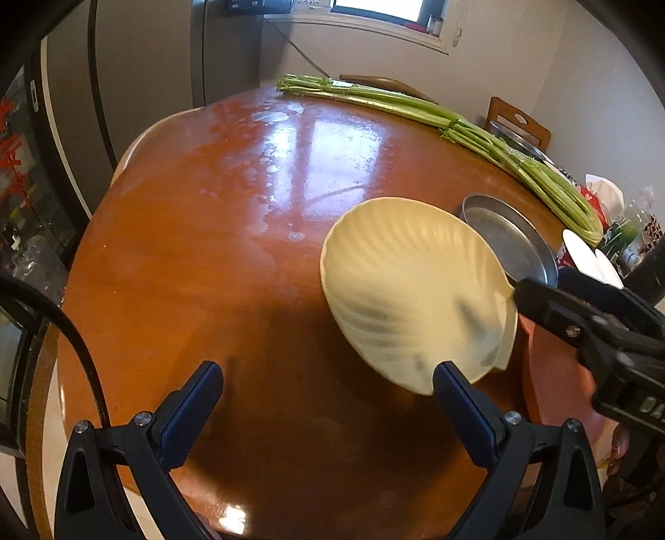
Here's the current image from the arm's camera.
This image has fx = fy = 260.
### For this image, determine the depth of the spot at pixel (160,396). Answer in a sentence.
The camera is separated from the spot at pixel (160,396) by 11.1 cm.

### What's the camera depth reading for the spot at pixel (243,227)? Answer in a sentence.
By my estimate, the spot at pixel (243,227) is 18.6 cm from the camera.

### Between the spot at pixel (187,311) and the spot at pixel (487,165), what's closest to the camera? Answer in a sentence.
Looking at the spot at pixel (187,311) and the spot at pixel (487,165), what sits nearer the lens is the spot at pixel (187,311).

